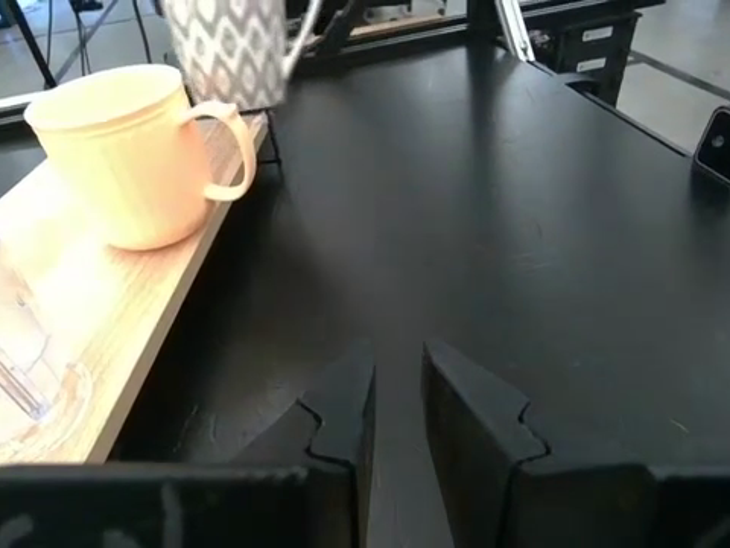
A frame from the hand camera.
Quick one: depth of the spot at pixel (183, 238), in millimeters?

308 millimeters.

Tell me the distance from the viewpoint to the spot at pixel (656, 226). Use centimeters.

34.1 centimeters, roughly.

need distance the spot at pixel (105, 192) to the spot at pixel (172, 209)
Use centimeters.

About 3.7 centimeters.

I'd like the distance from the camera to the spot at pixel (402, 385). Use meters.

That's 0.262 meters.

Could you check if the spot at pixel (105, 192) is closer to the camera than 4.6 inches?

No

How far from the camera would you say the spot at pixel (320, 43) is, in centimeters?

The spot at pixel (320, 43) sits about 66.8 centimeters away.

